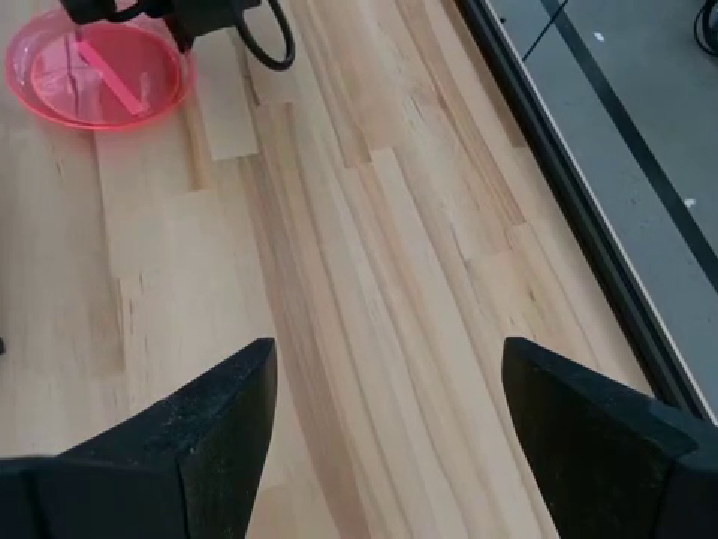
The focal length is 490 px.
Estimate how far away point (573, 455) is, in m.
0.079
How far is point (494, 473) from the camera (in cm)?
34.5
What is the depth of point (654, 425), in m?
0.066
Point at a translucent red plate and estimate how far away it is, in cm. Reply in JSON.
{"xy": [102, 74], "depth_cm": 43.0}
